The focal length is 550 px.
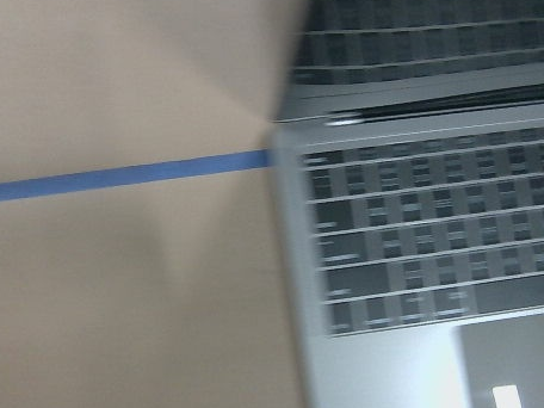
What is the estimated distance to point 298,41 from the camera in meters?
0.329

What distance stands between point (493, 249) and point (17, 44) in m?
0.297

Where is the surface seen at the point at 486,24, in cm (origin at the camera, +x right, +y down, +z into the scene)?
(12.7, -10.6, 33.3)

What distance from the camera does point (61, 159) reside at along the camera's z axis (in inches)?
12.52

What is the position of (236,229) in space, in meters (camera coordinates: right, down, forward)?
(-0.020, 0.015, 0.319)

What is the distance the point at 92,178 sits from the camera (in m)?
0.317

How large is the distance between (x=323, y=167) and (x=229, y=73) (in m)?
0.077

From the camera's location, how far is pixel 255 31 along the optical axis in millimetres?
329

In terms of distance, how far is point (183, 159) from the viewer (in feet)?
1.053

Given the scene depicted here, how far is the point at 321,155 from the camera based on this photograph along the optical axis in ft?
1.062

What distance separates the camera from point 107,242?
315mm

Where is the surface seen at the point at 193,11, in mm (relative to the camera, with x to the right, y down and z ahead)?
(-45, -112, 329)

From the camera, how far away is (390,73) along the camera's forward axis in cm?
32.9

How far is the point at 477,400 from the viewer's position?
1.026 feet

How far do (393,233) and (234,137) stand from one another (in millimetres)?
107

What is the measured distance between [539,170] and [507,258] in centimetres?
5.5

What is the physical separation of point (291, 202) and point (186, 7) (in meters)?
0.128

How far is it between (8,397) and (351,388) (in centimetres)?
19.2
